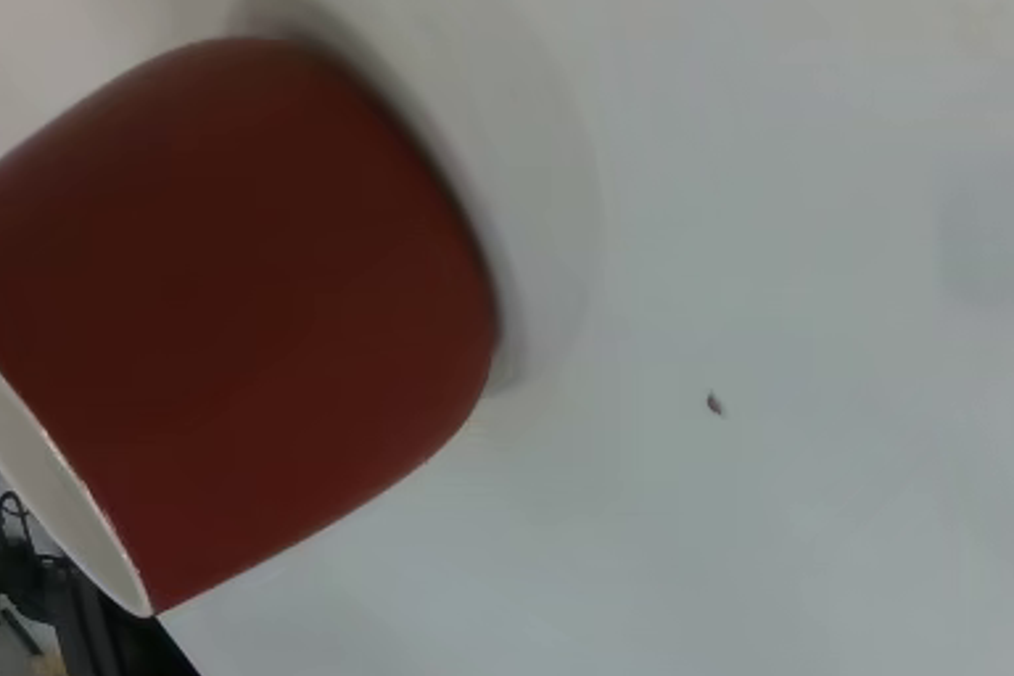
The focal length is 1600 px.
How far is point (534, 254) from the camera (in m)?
0.29
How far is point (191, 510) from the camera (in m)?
0.28
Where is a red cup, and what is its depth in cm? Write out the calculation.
Location: (204, 312)
Endpoints: (73, 108), (347, 513)
Size in pixels = √((347 − 73)² + (513 − 108)²) = 489 px
True size ≈ 9.0 cm
Distance from the camera = focal length × true size / size in pixels = 1600 × 9.0 / 489 = 29.4 cm
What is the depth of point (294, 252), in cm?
28.4
